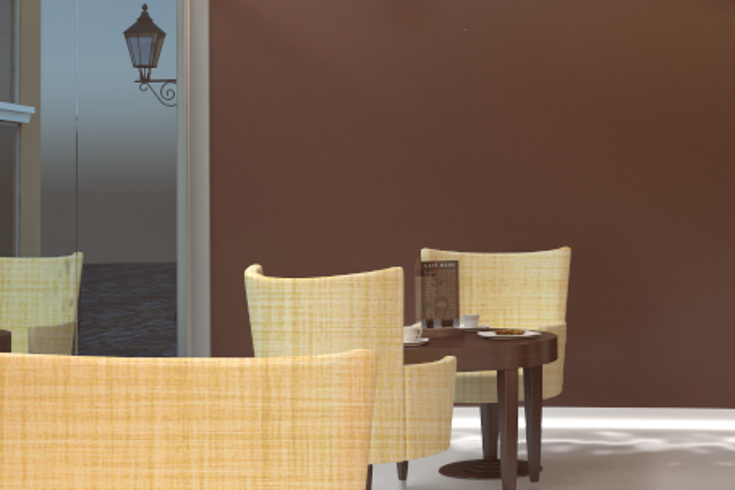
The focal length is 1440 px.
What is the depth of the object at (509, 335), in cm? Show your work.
Edges: (477, 335), (541, 335)
Real size: about 26.0 cm
Apparent size = 541 - 477 = 64 px
Distance from the camera = focal length * real size / apparent size = 1440 * 26.0 / 64 = 585.0 cm
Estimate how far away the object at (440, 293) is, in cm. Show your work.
Edges: (432, 260), (433, 329)
Real size: about 28.8 cm
Apparent size = sqrt((433 - 432)^2 + (329 - 260)^2) = 69 px
Distance from the camera = focal length * real size / apparent size = 1440 * 28.8 / 69 = 601.0 cm
